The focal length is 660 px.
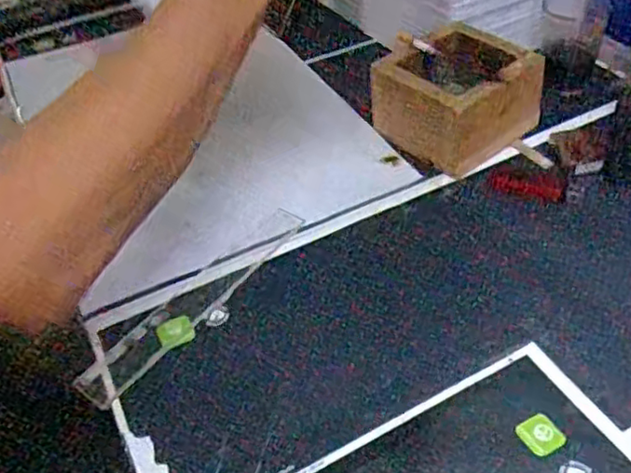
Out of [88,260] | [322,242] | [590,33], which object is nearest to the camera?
[88,260]

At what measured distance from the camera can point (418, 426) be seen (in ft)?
1.413

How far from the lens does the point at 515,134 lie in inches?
25.03

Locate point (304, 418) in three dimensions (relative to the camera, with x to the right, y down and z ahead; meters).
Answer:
(-0.007, 0.122, 0.441)

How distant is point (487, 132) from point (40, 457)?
45.5cm

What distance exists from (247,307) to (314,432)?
12.8 cm

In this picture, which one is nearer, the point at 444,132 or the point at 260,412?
the point at 260,412

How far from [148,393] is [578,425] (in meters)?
0.293

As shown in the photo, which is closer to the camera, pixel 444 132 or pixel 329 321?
pixel 329 321

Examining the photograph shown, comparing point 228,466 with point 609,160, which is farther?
point 609,160

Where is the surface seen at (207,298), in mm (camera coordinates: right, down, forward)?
(-86, 50, 531)

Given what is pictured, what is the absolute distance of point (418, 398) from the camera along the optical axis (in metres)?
0.451

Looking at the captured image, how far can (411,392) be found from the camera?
0.457 m

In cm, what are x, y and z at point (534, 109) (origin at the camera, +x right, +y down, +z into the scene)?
(21.6, -12.6, 63.6)

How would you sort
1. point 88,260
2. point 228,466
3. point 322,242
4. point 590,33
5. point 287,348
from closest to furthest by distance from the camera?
point 88,260 → point 228,466 → point 287,348 → point 322,242 → point 590,33

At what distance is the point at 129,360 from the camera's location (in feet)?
1.606

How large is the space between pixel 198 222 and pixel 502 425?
1.027 feet

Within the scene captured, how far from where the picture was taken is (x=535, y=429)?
0.416 metres

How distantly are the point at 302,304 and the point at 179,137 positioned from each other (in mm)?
193

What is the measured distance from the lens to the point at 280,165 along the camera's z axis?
644mm

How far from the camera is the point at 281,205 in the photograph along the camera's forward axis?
611mm

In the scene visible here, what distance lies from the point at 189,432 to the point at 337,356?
0.115 metres

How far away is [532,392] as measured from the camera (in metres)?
0.436
